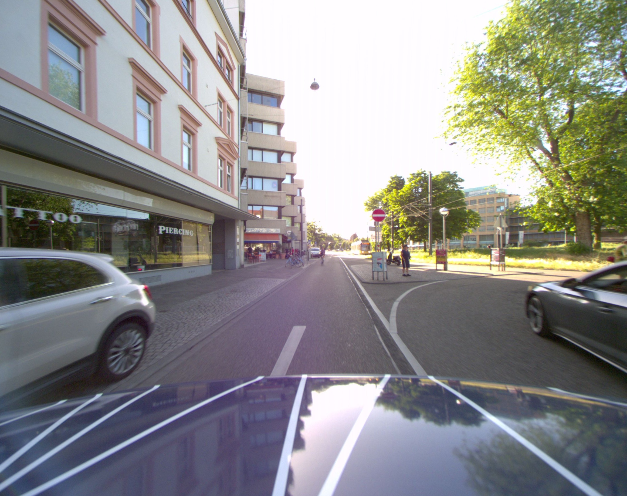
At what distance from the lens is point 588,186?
19533 mm

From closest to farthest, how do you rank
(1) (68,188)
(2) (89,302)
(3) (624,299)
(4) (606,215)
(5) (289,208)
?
(2) (89,302) < (3) (624,299) < (1) (68,188) < (4) (606,215) < (5) (289,208)

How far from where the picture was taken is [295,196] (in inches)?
1842

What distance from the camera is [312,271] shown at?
59.1 feet

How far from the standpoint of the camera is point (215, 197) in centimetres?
1426

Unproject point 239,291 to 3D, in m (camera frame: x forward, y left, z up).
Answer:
(9.38, 2.88, -1.70)

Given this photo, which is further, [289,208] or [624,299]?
[289,208]

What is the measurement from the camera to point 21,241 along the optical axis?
31.5 feet

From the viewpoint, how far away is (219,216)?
48.2 feet

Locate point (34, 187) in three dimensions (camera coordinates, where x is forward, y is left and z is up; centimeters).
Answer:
(538, 634, 138)

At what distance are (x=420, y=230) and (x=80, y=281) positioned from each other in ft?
128

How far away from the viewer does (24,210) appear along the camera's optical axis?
956 cm

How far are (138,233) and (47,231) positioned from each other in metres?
4.75

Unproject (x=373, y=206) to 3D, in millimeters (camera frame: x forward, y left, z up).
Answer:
(53796, -12882, 8890)

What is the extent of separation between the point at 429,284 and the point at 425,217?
3145 cm

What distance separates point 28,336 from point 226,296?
6707 millimetres

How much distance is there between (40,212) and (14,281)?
11.4 metres

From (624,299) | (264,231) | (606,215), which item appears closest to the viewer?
(624,299)

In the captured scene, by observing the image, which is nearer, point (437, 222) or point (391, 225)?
point (437, 222)

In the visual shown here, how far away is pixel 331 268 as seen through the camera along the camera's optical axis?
19.9 metres

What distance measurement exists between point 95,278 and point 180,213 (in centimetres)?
875

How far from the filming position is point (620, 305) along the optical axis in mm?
3139

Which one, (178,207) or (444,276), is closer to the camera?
(178,207)
